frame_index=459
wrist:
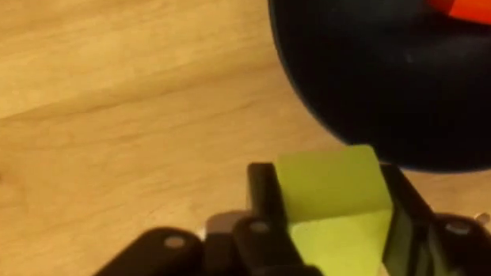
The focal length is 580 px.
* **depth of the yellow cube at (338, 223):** 147mm
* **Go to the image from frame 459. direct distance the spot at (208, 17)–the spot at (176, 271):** 197mm
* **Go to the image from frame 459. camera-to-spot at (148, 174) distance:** 324mm
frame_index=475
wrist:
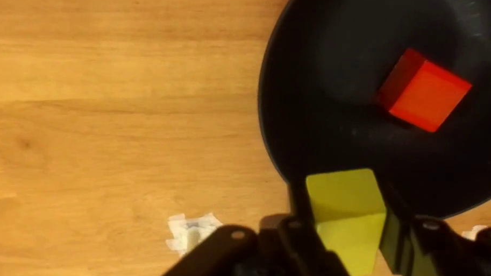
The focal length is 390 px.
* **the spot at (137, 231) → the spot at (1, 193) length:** 103mm
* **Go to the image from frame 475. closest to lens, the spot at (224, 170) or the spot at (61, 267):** the spot at (224, 170)
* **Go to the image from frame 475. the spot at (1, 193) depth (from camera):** 304mm
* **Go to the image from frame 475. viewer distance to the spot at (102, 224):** 320mm
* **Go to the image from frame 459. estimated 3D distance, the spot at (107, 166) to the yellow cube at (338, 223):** 199mm
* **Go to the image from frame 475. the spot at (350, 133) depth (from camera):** 273mm
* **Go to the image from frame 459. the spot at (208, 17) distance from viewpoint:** 288mm
